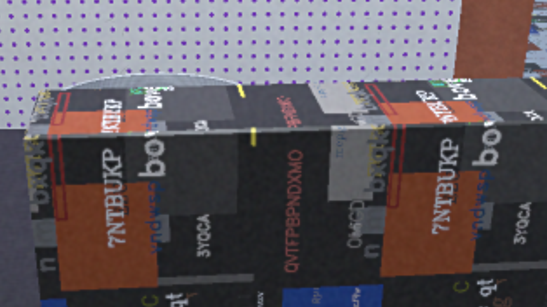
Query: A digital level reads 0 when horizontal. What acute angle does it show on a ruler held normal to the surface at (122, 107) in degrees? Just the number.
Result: 90
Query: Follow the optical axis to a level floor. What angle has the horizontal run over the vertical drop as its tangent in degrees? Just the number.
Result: 68
